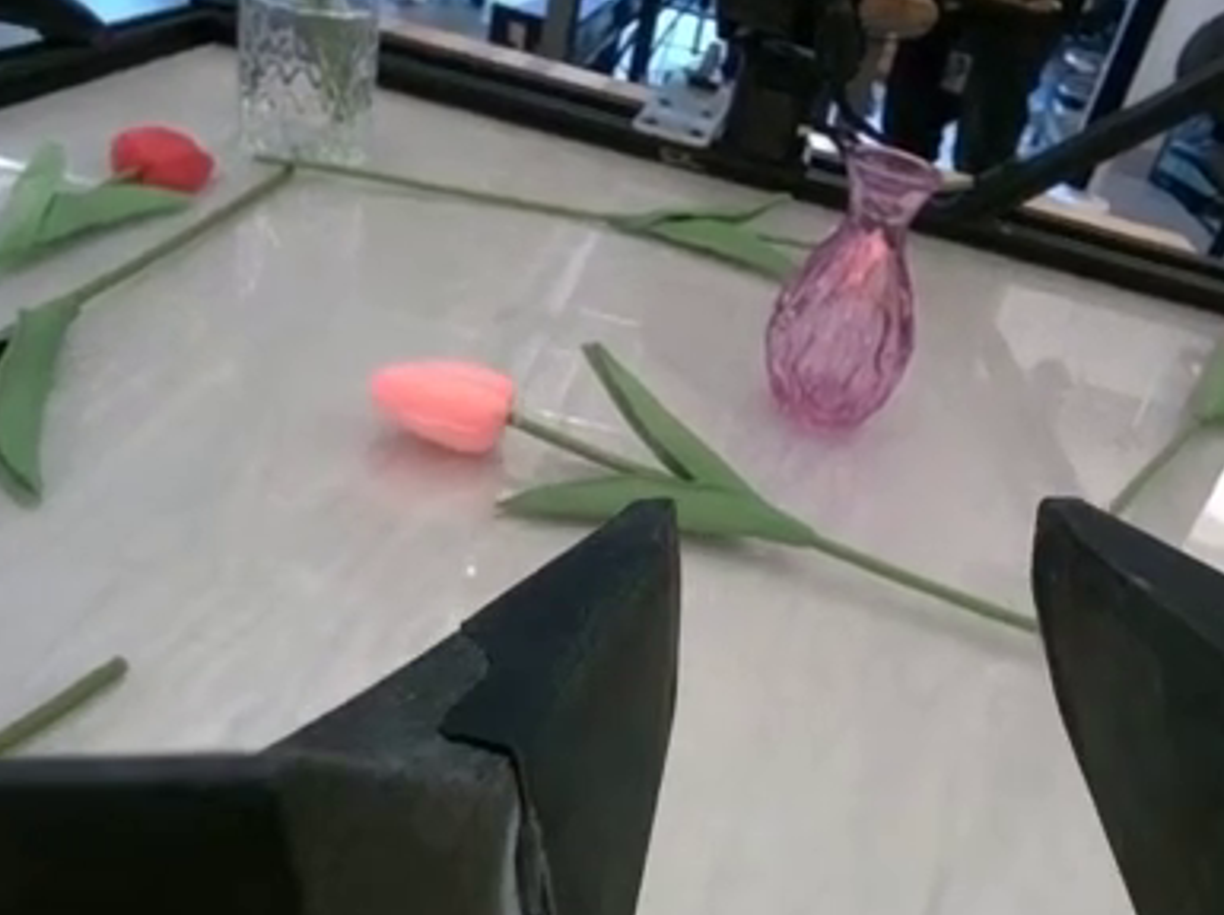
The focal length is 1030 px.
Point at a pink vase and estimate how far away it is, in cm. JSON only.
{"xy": [840, 325], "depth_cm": 40.3}
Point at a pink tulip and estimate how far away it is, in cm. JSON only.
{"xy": [446, 398], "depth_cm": 33.6}
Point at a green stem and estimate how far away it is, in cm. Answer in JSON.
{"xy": [106, 675], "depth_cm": 23.9}
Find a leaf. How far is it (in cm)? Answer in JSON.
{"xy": [678, 446], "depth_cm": 35.0}
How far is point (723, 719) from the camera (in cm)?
27.7
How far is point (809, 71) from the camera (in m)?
0.646
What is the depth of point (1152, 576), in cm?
8.4
